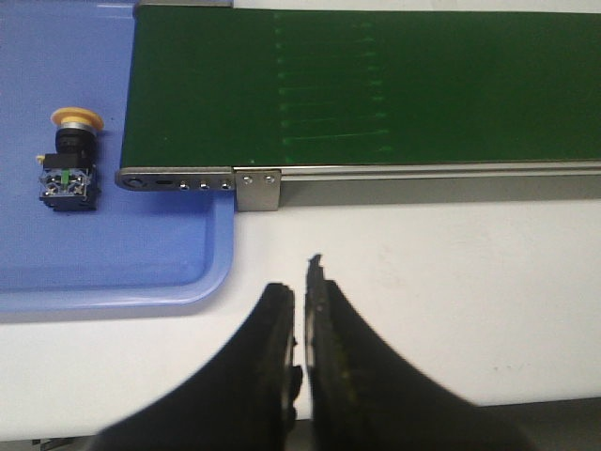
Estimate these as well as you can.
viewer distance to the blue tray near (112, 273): 35.2 cm
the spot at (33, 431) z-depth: 30.2 cm
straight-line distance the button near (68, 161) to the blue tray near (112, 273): 9.2 cm
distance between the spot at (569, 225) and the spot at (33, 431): 43.5 cm
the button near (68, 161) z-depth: 35.4 cm
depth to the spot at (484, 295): 36.7 cm
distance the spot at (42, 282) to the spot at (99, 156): 11.1 cm
